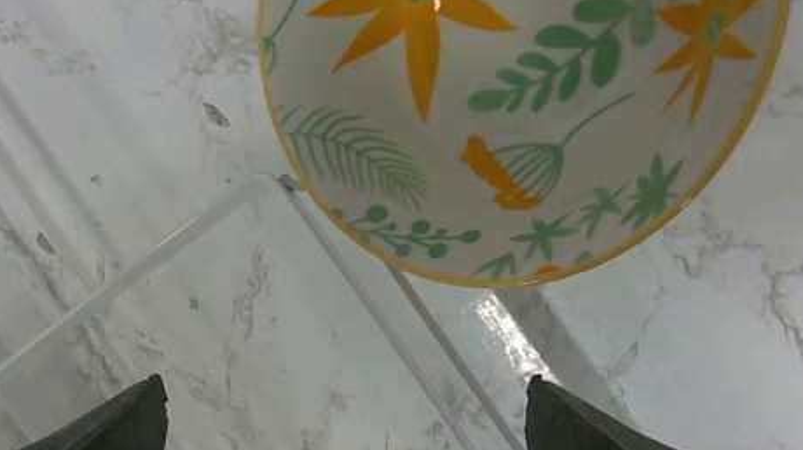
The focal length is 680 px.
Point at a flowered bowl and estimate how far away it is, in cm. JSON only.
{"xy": [514, 68], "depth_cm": 19.3}
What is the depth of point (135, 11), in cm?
26.9
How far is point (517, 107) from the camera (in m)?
0.195
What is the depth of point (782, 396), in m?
0.191
